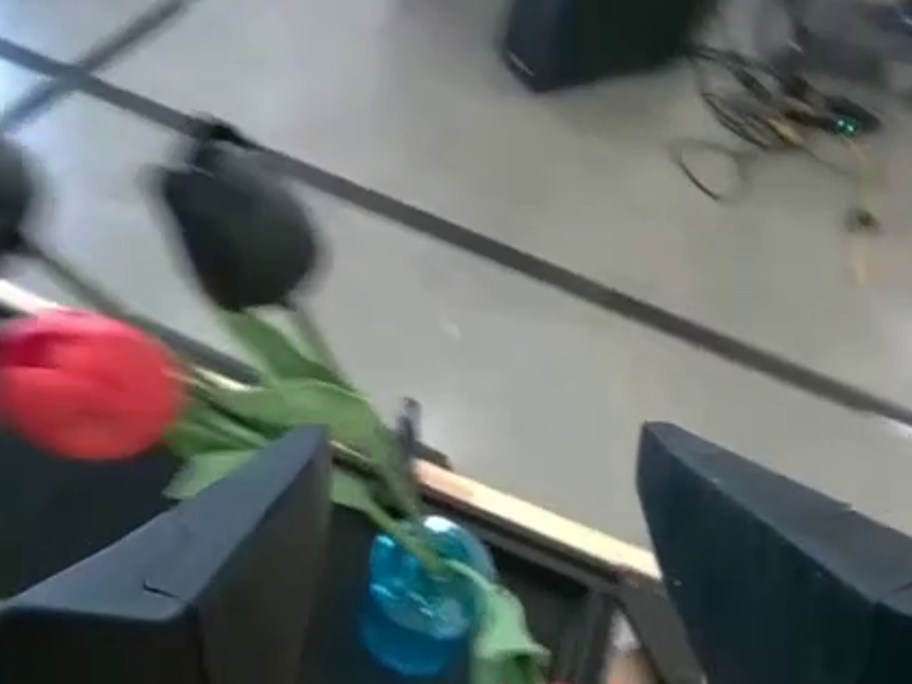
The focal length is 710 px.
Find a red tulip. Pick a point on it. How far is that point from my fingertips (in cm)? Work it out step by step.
Where the fingertips would meet: at (503, 458), depth ≈ 10.9 cm
Red tulip: at (83, 391), depth ≈ 16.3 cm
Forward = object depth - fingertip depth = 16.3 - 10.9 = 5.4 cm
Right of the fingertips ≈ -9.2 cm
Down from the fingertips ≈ -0.6 cm
Total distance = sqrt(forward^2 + right^2 + down^2) = sqrt(5.4^2 + (-9.2)^2 + (-0.6)^2) = 10.7 cm
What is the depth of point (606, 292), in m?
1.753
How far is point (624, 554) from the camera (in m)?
0.445
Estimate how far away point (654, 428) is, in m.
0.101
